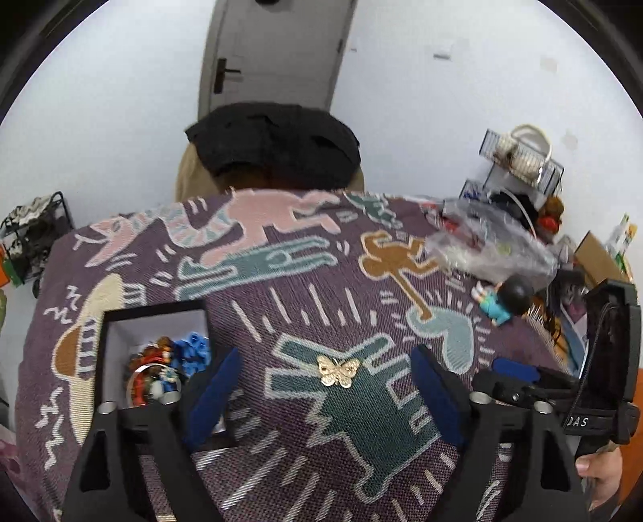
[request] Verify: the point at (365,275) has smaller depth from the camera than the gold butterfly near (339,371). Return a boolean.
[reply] false
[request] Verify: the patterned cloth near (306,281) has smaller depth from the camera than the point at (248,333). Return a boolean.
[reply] false
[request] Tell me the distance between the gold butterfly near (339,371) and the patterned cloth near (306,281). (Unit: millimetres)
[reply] 128 millimetres
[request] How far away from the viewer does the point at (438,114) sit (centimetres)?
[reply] 80.5 centimetres
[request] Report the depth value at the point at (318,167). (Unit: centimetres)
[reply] 59.9 centimetres
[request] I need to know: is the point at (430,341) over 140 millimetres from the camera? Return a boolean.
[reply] true
